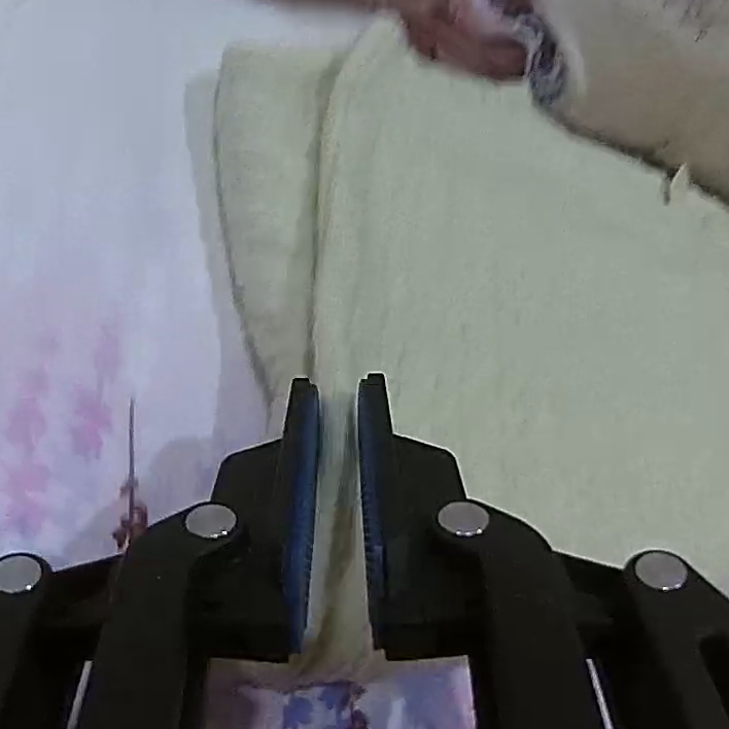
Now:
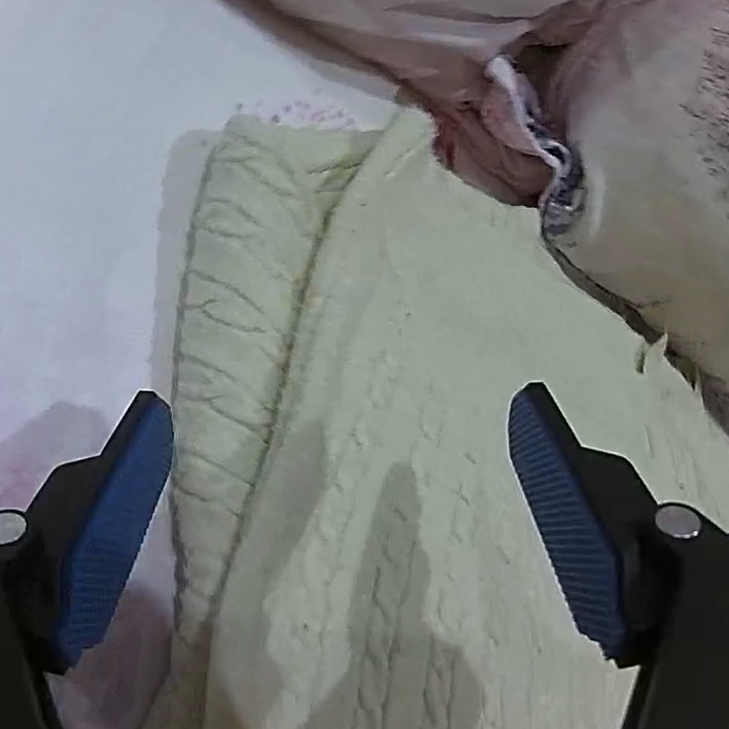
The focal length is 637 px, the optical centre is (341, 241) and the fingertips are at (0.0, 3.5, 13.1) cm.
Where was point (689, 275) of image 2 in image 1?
[685, 105]
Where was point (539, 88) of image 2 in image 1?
out of view
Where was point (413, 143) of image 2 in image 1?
[383, 44]
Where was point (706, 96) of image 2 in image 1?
out of view
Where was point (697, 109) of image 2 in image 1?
out of view
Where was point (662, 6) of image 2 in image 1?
out of view
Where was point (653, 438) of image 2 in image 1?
[706, 269]
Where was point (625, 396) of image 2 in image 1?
[664, 232]
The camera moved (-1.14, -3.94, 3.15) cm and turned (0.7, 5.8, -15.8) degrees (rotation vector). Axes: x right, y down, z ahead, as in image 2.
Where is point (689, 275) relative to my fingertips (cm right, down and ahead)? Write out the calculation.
Same point in image 1: (685, 105)
Lens distortion: too large to triangulate
Depth ≈ 29.8 cm
Right of the camera ≈ 18.2 cm
Down from the camera ≈ 1.8 cm
Offset = (right, down, depth) - fingertips = (18.2, 1.8, 29.8) - (0.0, 3.5, 13.1) = (18.2, -1.7, 16.7) cm
Is that point where the fingertips would close? no
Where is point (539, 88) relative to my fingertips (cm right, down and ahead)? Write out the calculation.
Same point in image 1: out of view, so can't triangulate
Depth ≈ 31.7 cm
Right of the camera ≈ 10.4 cm
Down from the camera ≈ -8.1 cm
Offset = (right, down, depth) - fingertips = (10.4, -8.1, 31.7) - (0.0, 3.5, 13.1) = (10.4, -11.6, 18.6) cm
Is that point where the fingertips would close? no
